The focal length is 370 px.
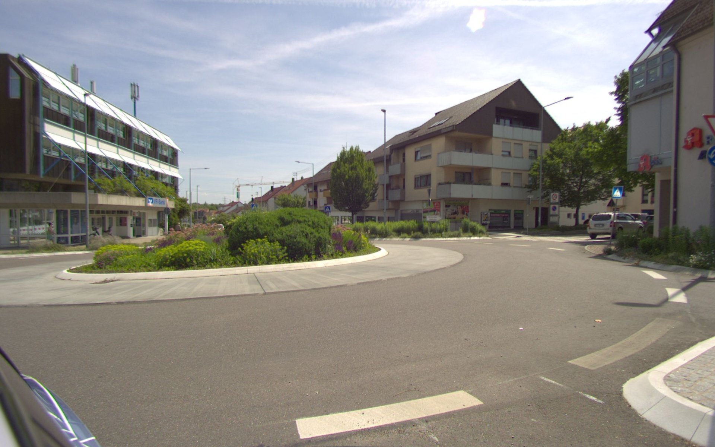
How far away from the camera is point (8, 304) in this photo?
23.3 ft

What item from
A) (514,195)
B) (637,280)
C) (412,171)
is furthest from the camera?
(412,171)

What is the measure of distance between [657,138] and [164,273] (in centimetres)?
1880

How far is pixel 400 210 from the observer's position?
139ft

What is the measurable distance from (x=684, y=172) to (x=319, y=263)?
45.5ft

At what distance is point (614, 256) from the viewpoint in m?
13.2

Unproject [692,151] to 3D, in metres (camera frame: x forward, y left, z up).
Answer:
(13.50, -12.35, 2.51)

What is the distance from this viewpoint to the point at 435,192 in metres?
35.4

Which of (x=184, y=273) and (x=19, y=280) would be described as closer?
(x=184, y=273)

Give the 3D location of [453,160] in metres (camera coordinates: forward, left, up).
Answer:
(32.31, -8.85, 5.24)

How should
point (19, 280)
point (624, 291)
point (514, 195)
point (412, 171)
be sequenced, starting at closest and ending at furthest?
point (624, 291) < point (19, 280) < point (514, 195) < point (412, 171)

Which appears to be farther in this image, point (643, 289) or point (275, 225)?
point (275, 225)

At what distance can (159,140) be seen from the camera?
1914 inches

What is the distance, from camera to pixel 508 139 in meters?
35.1

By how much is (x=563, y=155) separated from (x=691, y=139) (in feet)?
76.0

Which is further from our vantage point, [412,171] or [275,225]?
[412,171]

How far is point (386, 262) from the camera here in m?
12.3

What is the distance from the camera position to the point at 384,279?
8.82 metres

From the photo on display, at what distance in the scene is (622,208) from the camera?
50636 mm

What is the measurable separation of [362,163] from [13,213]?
97.2 feet

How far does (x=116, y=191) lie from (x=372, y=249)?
2648 cm

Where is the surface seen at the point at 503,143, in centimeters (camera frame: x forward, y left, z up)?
(3483, -1422, 713)

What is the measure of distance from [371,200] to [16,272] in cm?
3087
